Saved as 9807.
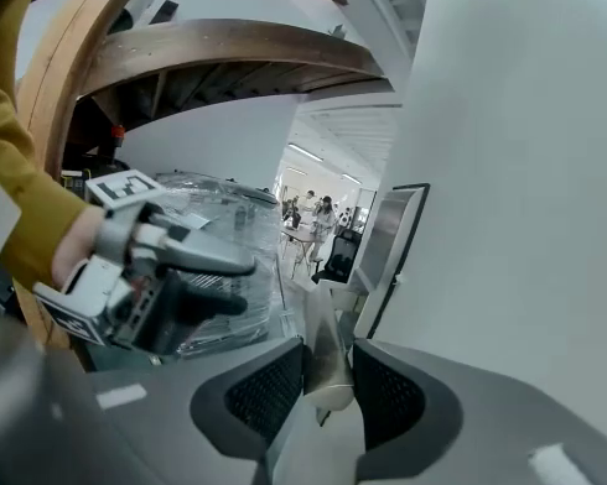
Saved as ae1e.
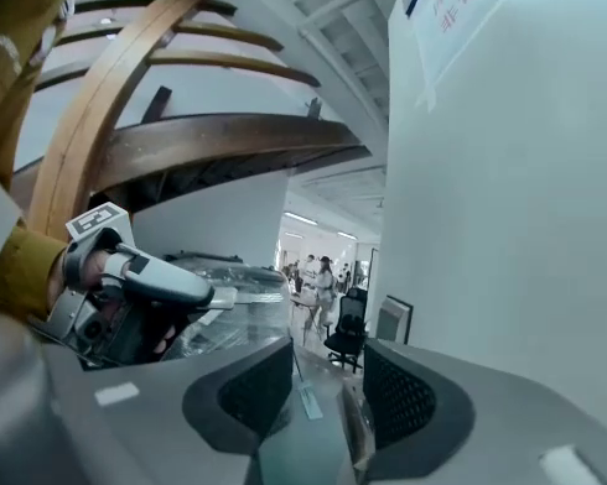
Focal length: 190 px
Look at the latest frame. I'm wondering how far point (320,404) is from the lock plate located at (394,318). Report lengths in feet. 5
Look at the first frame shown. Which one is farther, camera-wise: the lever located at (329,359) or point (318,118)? point (318,118)
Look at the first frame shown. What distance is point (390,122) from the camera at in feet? 7
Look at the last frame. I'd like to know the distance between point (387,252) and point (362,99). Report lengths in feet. 4
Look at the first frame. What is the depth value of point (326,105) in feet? 7
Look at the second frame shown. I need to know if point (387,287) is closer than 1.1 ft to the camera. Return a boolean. True
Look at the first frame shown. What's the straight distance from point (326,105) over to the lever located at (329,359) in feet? 9
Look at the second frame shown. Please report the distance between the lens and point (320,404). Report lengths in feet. 4
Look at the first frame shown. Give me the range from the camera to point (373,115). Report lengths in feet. 7
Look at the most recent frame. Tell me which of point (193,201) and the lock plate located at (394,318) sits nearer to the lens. lock plate located at (394,318)
